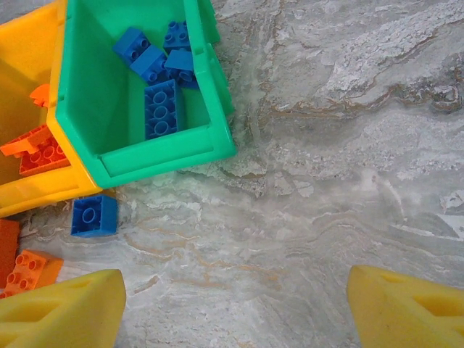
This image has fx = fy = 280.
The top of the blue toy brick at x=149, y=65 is 36 mm above the table.
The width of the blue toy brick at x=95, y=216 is 37 mm.
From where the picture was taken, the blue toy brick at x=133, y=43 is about 280 mm away.
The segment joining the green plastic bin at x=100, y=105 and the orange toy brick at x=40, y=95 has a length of 101 mm.
